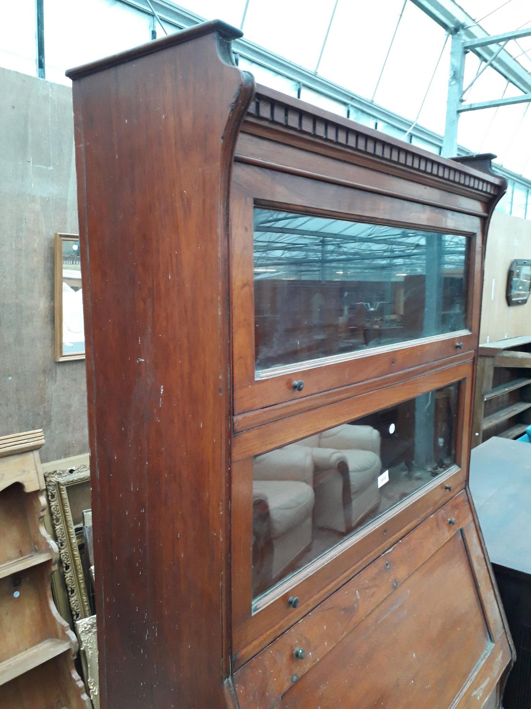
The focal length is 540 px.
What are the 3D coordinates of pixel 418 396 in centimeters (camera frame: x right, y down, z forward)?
(38, 10, 133)

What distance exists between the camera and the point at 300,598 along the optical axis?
98 cm

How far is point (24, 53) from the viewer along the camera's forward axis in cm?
240

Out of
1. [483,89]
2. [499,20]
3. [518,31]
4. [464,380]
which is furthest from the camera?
[483,89]

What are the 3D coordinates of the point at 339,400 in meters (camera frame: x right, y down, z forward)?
(0.14, 0.09, 1.01)

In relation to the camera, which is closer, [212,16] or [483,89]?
[212,16]

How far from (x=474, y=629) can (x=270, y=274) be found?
1.26 meters

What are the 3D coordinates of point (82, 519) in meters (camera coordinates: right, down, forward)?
(-0.83, 0.75, 2.44)

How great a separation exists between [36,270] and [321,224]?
158 centimetres

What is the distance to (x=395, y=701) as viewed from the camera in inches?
46.4

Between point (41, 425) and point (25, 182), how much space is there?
0.98 meters

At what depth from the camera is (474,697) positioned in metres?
1.40

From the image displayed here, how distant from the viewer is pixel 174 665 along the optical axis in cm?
89

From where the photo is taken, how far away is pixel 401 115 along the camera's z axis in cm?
611

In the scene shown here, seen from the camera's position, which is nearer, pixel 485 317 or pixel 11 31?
pixel 11 31

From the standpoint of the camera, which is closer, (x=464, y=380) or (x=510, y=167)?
(x=464, y=380)

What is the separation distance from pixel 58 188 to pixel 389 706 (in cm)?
209

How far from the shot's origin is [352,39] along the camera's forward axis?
5.04m

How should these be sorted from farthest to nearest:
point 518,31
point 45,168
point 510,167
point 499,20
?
point 510,167
point 499,20
point 518,31
point 45,168

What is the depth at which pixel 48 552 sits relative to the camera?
1.89 metres

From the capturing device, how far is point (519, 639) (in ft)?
6.03

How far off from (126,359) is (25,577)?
1435 mm

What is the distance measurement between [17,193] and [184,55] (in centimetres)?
161
